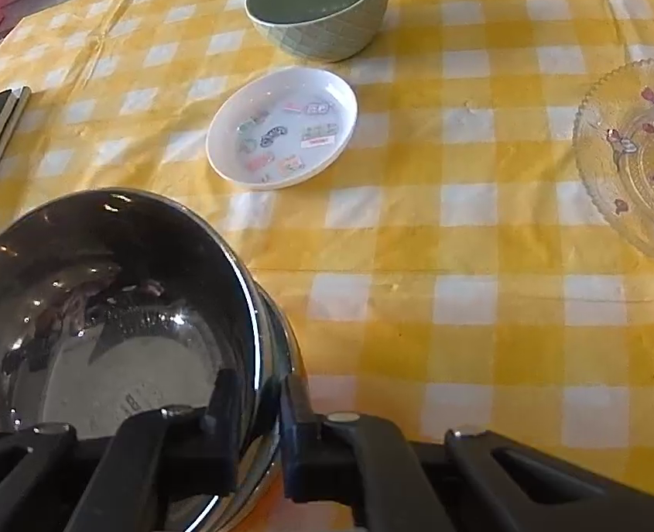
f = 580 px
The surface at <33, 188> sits 41.0 cm from the camera.
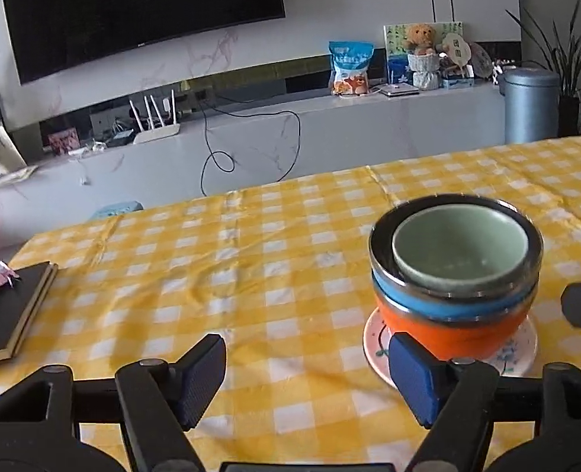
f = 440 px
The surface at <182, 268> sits 54.7 cm from the camera.
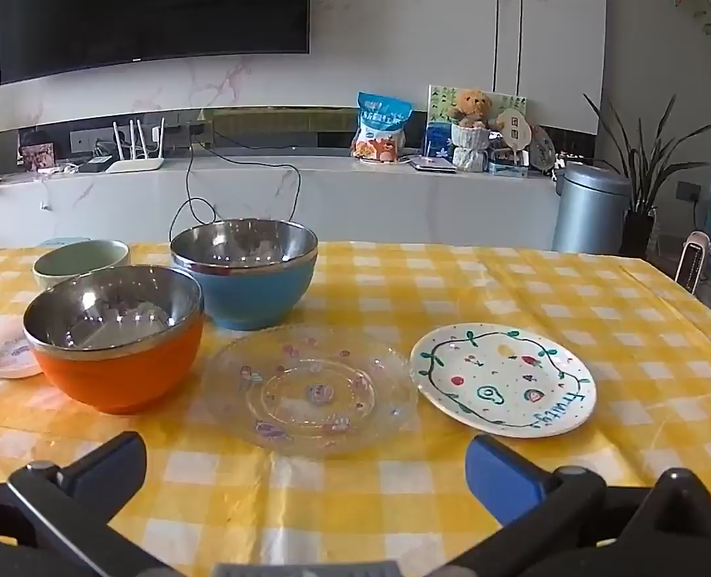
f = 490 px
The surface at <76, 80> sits 156.9 cm from the camera.
